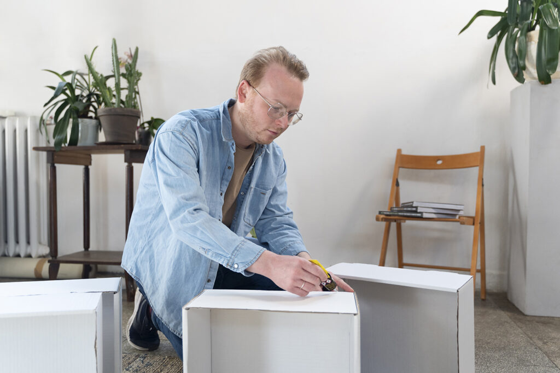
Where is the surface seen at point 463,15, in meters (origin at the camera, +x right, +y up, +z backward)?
(0.95, 0.89, -2.25)

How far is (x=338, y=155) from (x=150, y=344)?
1390mm

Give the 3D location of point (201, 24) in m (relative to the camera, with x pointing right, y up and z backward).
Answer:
(-0.44, 0.92, -2.45)

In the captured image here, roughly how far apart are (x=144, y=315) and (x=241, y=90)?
0.78 meters

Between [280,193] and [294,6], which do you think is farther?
[294,6]

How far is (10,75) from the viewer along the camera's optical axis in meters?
2.56

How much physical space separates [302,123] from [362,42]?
54cm

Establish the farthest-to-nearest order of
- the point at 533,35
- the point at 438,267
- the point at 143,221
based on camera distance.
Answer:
the point at 438,267 > the point at 533,35 > the point at 143,221

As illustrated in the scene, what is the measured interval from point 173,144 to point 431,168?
5.00 ft

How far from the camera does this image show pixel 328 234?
7.87 feet

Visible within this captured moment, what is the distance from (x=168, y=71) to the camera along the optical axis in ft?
8.11

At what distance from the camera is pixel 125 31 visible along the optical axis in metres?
2.48

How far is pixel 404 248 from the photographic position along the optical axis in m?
2.33

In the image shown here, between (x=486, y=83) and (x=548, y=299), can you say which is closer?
(x=548, y=299)

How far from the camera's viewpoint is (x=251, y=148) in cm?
127

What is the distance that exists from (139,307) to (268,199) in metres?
0.53

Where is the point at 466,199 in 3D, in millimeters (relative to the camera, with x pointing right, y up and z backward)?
(970, -68, -2264)

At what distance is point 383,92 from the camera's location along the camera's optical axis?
2.33 m

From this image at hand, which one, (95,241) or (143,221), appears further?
(95,241)

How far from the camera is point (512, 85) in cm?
222

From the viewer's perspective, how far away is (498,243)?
223cm

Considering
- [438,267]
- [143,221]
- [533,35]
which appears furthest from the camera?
[438,267]

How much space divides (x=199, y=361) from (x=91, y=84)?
180cm
